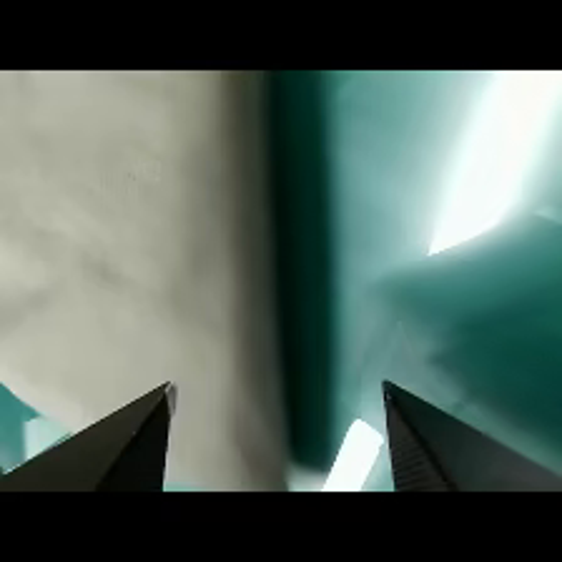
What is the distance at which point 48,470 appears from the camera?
10.8 centimetres

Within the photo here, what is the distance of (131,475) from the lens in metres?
0.130

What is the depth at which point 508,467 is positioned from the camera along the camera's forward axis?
0.117m

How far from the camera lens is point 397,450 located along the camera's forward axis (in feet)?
0.523

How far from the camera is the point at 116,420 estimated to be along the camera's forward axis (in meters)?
0.135

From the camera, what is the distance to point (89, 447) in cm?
11.9

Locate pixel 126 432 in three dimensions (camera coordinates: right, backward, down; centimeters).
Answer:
(-2.6, -12.8, 2.7)

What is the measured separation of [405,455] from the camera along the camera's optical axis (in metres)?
0.154

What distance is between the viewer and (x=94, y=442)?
12.1 centimetres

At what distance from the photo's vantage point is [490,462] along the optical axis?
120mm
